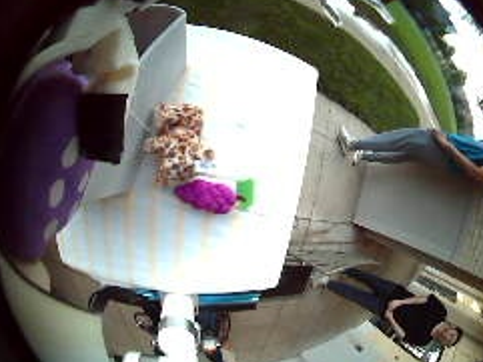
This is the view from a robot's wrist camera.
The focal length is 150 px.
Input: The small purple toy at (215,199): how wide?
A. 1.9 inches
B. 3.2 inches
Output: A
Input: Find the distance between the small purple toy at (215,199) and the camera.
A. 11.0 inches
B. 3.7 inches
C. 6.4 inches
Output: A
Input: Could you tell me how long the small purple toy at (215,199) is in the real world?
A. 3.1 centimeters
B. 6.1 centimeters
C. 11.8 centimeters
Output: C
